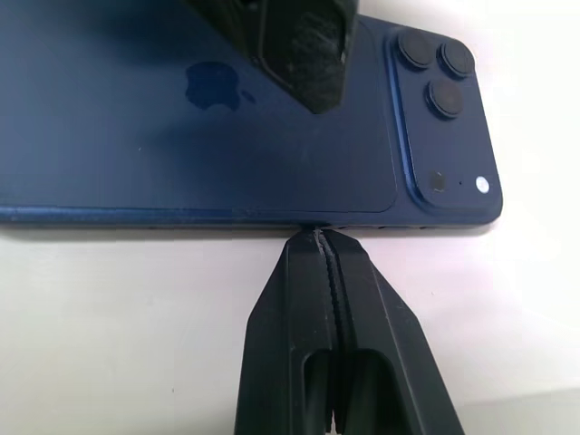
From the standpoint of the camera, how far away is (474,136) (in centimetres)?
12.9

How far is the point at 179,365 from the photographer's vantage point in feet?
0.283

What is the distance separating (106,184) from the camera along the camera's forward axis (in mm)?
82

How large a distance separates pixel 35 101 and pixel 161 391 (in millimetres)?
74

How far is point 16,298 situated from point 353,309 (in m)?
0.075

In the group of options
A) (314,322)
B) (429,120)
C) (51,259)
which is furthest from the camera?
(429,120)

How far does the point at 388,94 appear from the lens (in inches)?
4.78

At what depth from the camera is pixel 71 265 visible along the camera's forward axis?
0.085 meters

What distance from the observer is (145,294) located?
0.087 meters

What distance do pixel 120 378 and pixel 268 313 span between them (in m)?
0.045

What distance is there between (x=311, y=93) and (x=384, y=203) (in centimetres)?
4.5

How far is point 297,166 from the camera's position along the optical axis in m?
0.098

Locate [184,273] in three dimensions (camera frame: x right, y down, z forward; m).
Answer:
(-0.026, 0.014, 0.091)

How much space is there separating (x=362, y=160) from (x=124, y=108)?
0.066 meters

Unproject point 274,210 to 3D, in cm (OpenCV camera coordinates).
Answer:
(-0.3, -0.2, 9.4)

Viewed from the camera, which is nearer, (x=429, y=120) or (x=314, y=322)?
(x=314, y=322)

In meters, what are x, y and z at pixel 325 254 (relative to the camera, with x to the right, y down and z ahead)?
(0.009, 0.008, 0.079)

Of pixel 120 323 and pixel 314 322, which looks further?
pixel 120 323

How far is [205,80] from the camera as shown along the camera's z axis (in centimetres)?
9.3

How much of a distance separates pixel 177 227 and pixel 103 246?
0.059 ft

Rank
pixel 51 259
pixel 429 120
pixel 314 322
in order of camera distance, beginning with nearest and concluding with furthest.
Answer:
pixel 314 322 → pixel 51 259 → pixel 429 120

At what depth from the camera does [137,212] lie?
0.083 metres

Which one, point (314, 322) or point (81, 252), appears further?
point (81, 252)
